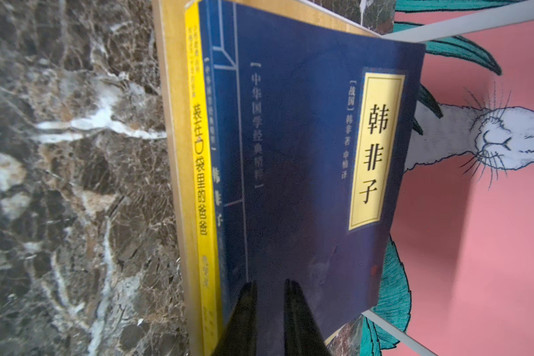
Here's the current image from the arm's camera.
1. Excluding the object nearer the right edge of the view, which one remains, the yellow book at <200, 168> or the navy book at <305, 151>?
the yellow book
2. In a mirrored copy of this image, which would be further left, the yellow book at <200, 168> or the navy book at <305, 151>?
the navy book
